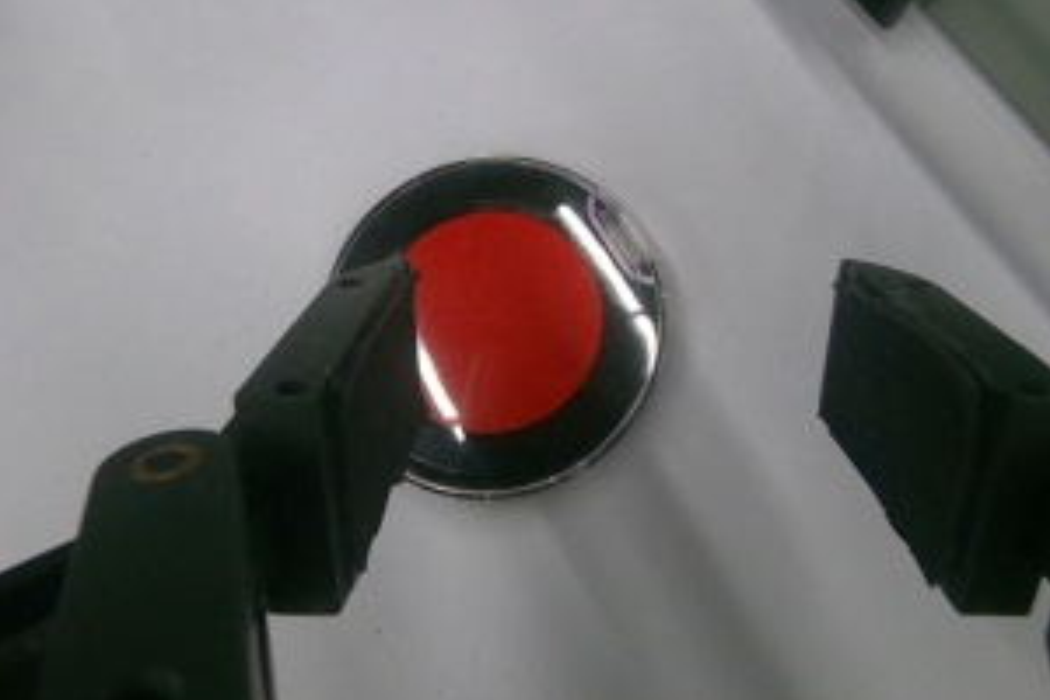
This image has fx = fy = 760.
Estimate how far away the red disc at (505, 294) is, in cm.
13.6
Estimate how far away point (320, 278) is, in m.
0.15
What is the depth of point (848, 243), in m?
0.14
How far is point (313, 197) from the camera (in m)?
0.15
